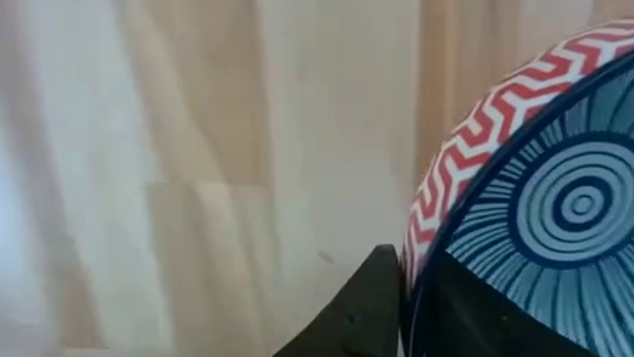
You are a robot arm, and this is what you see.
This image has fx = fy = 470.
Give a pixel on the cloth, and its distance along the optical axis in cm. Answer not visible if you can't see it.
not visible

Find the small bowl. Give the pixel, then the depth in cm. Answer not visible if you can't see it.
(591, 195), 11.9 centimeters

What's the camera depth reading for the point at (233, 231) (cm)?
The camera is 15.9 centimeters from the point at (233, 231).

